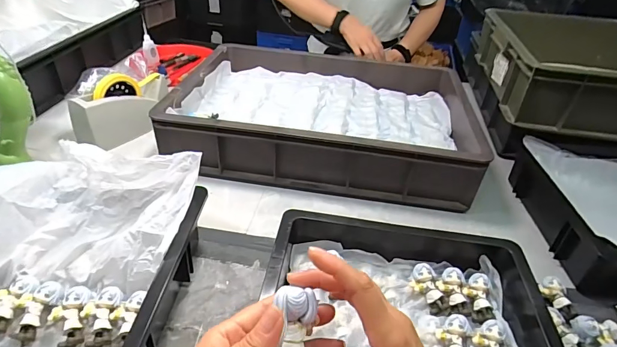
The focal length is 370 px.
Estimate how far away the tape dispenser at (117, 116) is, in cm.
74.7
